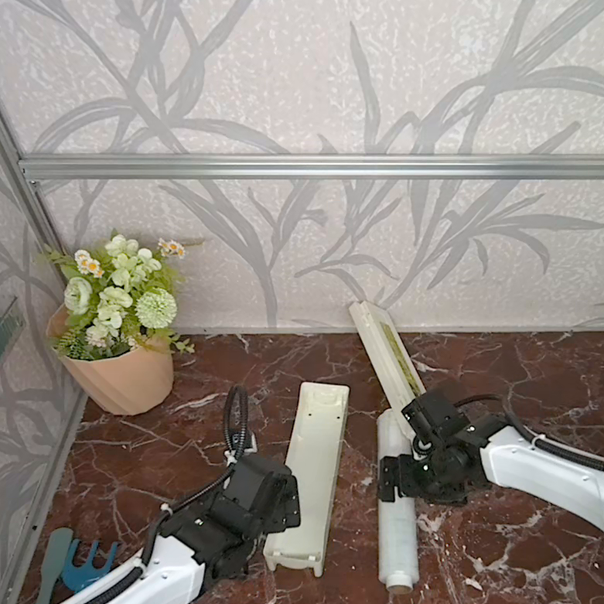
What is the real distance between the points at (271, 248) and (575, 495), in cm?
76.7
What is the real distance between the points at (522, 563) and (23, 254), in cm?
100.6
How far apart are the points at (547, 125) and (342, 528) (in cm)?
74.8
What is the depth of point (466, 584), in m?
0.887
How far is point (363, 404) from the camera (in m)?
1.125
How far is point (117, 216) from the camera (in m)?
1.057
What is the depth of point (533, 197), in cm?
104.3
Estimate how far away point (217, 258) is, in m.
1.128
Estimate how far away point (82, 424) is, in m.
1.084
